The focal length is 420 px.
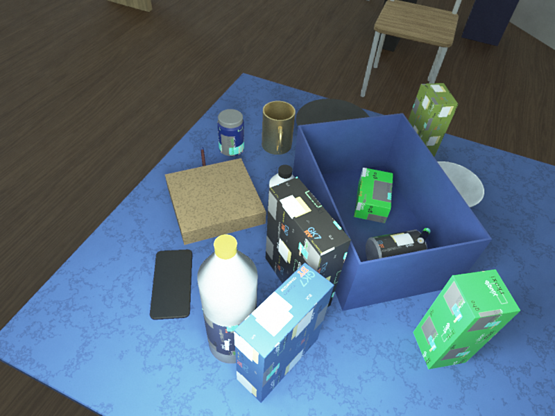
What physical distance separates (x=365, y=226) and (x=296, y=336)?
0.413m

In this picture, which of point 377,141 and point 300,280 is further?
point 377,141

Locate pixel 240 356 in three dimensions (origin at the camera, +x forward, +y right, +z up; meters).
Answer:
(0.650, -0.057, -0.229)

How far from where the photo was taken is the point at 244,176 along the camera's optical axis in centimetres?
101.4

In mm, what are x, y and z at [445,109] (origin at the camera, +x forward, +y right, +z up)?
(1024, 407, 238)

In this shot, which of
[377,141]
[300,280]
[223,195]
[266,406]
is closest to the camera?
[300,280]

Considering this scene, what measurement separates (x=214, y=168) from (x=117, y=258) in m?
0.306

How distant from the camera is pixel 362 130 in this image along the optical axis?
1008mm

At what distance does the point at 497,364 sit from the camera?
0.791 meters

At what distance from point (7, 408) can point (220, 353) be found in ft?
3.749

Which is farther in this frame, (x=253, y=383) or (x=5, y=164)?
(x=5, y=164)

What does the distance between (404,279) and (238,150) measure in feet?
1.781

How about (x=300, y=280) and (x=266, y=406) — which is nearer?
(x=300, y=280)

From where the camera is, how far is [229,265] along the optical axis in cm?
56.9

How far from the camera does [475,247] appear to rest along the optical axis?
0.776 m

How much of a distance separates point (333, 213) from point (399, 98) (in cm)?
216.7

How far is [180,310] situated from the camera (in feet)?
2.689

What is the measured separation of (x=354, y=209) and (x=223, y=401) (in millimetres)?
521

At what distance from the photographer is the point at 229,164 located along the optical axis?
103.8 centimetres

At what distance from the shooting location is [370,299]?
835mm

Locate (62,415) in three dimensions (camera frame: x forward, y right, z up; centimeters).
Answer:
(141.7, -72.4, -69.8)

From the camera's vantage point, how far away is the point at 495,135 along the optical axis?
8.306ft

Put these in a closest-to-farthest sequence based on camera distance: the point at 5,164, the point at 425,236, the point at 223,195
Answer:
the point at 425,236
the point at 223,195
the point at 5,164
